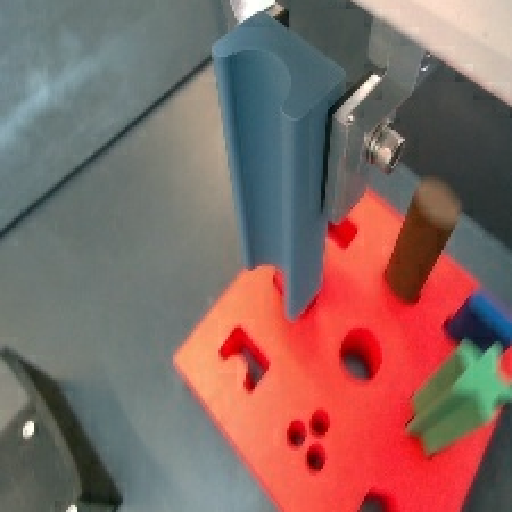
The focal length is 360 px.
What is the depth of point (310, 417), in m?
0.290
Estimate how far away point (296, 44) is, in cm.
11.6
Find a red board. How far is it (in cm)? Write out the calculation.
Pixel: (319, 438)
Edges: (251, 467), (443, 324)
Span in the image = sqrt((443 - 251)**2 + (467 - 324)**2) = 239 px
Physical span ~ 19.0 cm
Distance = focal length * physical span / span in the image = 360 * 19.0 / 239 = 28.6 cm
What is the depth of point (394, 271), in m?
0.316
